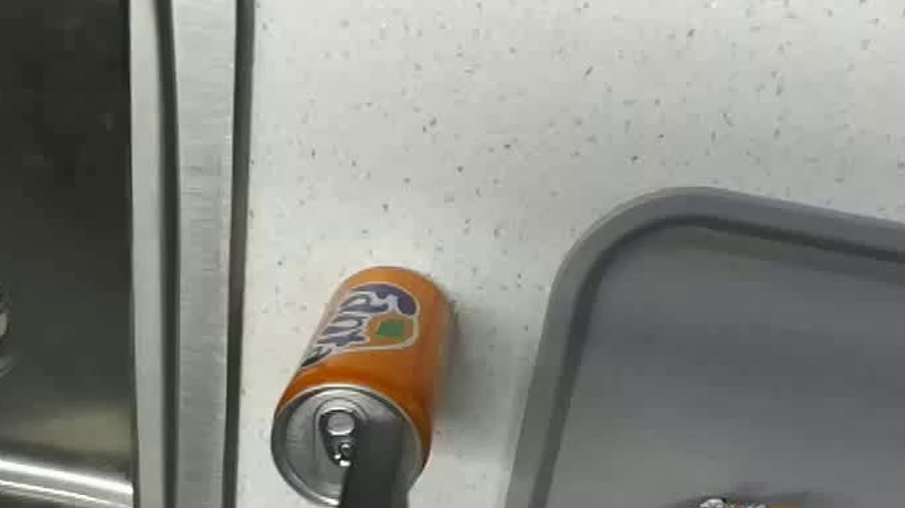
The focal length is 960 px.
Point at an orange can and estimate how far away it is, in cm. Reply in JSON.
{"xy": [373, 359], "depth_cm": 33.8}
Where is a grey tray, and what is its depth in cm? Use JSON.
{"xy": [766, 333], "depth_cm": 41.4}
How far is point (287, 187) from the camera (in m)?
0.403
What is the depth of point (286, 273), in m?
0.421
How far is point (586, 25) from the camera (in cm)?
36.5
